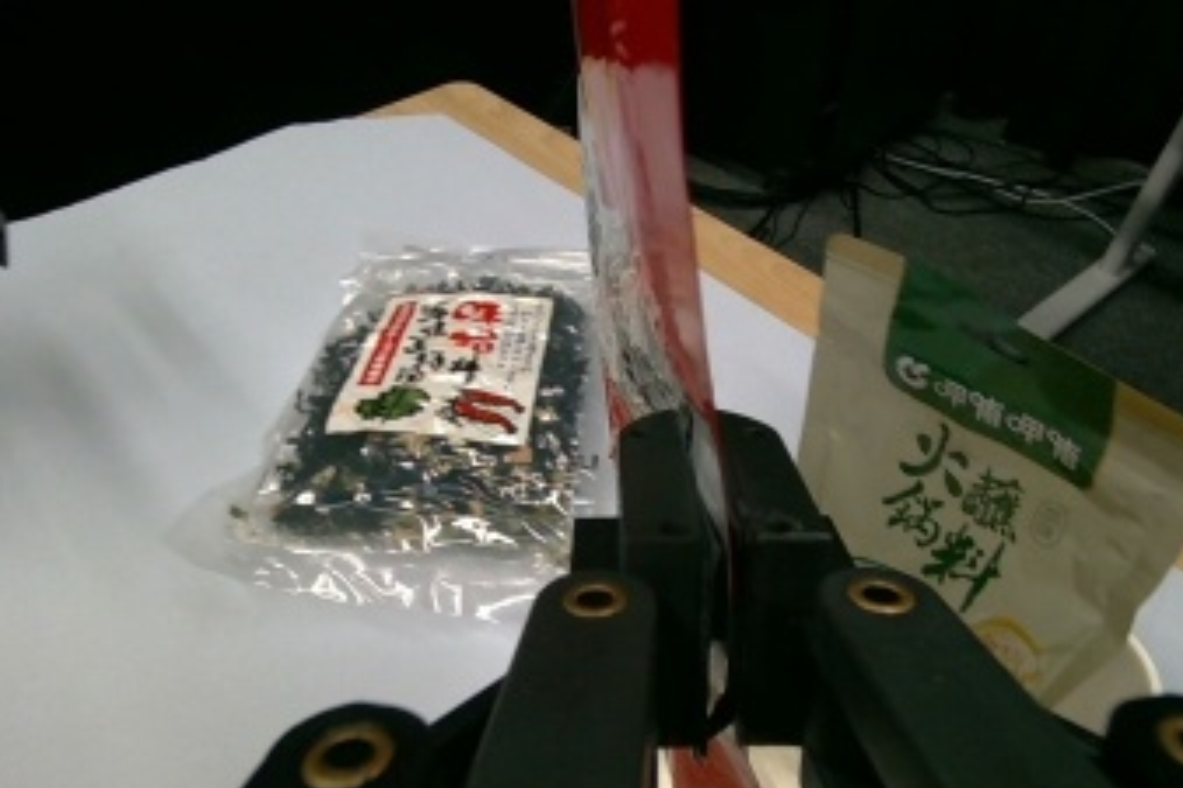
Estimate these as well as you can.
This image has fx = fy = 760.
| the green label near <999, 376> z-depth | 222mm. |
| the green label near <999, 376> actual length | 70mm. |
